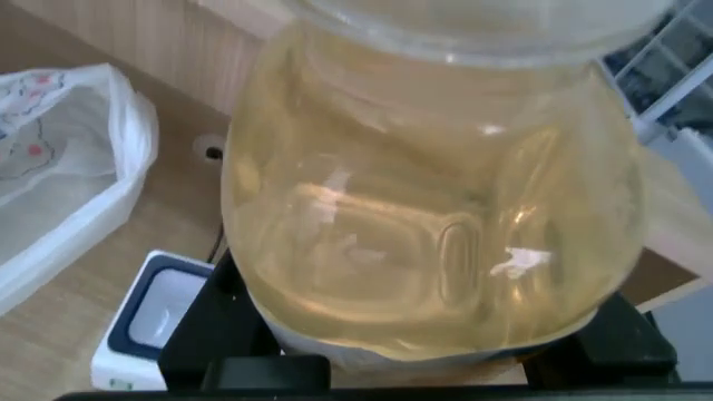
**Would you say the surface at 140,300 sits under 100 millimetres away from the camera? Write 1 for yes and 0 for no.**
0

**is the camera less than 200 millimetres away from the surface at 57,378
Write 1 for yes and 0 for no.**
0

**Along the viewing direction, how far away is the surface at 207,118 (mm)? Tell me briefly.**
Somewhere near 553 millimetres.

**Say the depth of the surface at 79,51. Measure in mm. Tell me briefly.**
I'd estimate 520 millimetres.

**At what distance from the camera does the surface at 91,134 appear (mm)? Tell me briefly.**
Somewhere near 427 millimetres.

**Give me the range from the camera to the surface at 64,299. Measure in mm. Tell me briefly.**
Depth: 348 millimetres.

